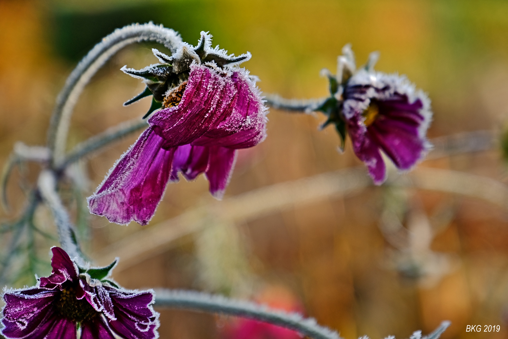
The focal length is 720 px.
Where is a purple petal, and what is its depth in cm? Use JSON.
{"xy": [135, 182], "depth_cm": 17.1}
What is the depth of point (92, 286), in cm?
17.0
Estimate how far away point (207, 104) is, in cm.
16.7
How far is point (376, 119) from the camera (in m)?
0.23
